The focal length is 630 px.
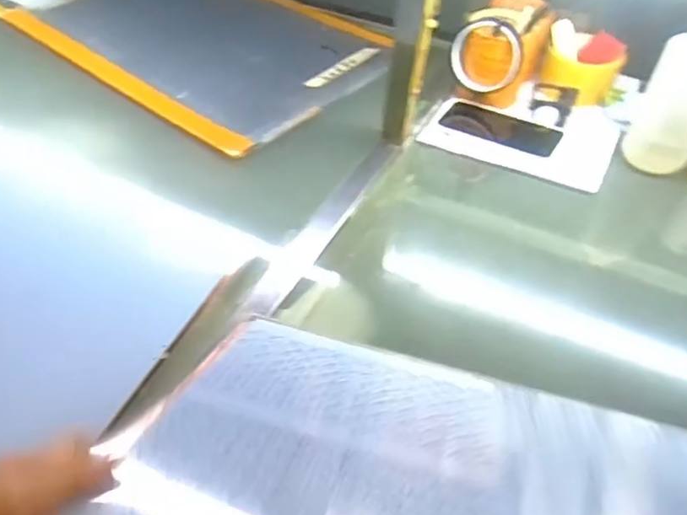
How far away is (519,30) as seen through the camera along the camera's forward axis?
2.574 feet

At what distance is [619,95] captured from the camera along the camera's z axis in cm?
86.5

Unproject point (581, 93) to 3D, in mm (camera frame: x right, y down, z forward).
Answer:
(309, -214, 883)

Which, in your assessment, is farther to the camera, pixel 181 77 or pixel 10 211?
pixel 181 77

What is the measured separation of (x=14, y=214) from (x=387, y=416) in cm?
62.2

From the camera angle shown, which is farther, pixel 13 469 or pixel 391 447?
pixel 391 447

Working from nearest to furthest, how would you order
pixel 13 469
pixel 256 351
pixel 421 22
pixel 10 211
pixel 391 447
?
pixel 13 469 < pixel 391 447 < pixel 256 351 < pixel 421 22 < pixel 10 211

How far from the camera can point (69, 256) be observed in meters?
0.848

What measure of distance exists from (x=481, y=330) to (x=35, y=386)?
2.022ft

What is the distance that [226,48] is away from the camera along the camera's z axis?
3.185ft

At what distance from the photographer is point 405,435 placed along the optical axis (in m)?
0.429

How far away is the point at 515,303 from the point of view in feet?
3.347

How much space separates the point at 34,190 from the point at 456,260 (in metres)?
0.642

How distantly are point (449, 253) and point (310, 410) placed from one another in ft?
2.146

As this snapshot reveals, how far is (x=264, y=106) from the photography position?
844 millimetres

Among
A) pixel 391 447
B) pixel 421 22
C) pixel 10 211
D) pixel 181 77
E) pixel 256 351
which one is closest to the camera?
pixel 391 447

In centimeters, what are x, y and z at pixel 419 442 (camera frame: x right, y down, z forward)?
(5.0, 12.4, 42.3)

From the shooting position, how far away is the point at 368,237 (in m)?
0.687

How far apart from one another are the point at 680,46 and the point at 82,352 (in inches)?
31.72

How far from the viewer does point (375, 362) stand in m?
0.540

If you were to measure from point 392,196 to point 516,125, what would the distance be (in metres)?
0.218

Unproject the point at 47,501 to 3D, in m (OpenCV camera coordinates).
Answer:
(-0.140, 0.116, 0.283)

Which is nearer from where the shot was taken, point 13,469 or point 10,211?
point 13,469
